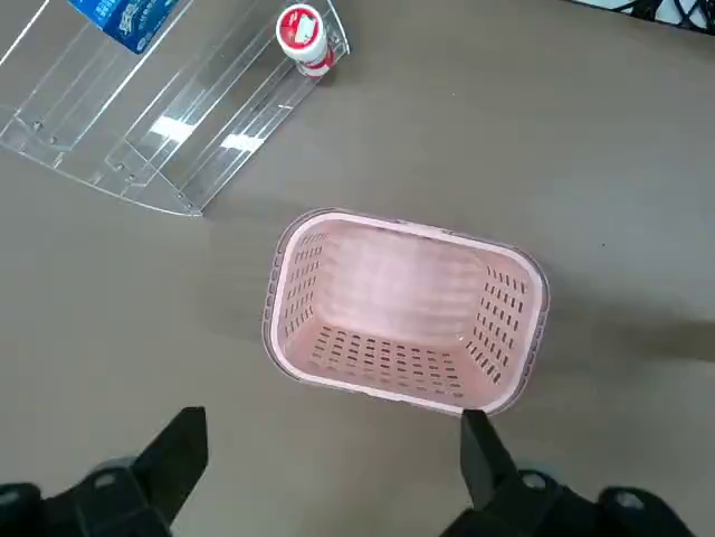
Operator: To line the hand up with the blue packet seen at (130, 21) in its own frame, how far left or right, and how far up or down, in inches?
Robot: left by 7.8 in and up by 9.6 in
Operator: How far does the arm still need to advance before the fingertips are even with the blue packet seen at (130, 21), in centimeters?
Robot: approx. 25.3 cm
